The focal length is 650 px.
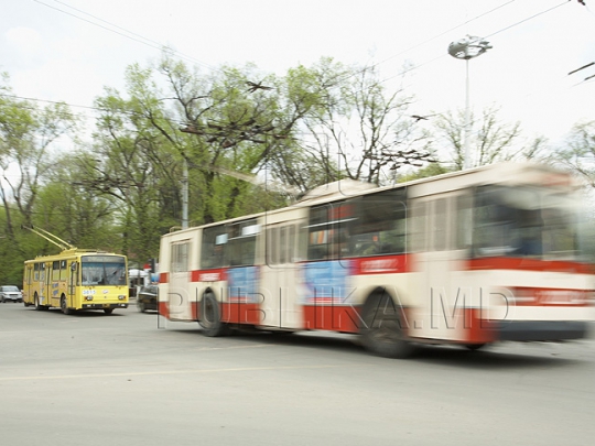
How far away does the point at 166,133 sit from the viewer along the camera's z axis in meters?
41.0

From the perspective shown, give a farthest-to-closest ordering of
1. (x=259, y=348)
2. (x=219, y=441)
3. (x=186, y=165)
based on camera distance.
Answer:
(x=186, y=165) > (x=259, y=348) > (x=219, y=441)

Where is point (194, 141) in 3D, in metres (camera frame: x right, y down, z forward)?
(-6.25, -4.96, 39.77)

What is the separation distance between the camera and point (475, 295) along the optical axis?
30.8ft

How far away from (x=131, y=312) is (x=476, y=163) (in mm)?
24900

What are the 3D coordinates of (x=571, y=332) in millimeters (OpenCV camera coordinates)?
(4188, 1670, 9672)

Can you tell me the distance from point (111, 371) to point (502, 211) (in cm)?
649

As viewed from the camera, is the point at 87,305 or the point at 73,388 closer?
the point at 73,388

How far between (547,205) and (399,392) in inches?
157

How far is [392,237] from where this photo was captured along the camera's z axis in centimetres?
1116

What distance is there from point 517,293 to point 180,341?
29.2ft

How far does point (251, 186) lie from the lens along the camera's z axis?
3998 cm

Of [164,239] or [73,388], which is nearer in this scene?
[73,388]

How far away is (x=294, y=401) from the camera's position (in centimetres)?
738

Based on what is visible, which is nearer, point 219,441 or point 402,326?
point 219,441

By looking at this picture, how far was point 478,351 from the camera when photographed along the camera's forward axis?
40.1 ft

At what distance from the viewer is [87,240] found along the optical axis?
52.6m

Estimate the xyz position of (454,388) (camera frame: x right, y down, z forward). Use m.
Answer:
(2.00, 2.11, 8.13)

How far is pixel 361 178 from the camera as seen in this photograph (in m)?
39.2

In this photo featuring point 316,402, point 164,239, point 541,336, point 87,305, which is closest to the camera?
point 316,402

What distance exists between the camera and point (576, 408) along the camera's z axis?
22.1ft

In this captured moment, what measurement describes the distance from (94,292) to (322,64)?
64.4 ft

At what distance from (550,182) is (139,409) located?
22.4 ft
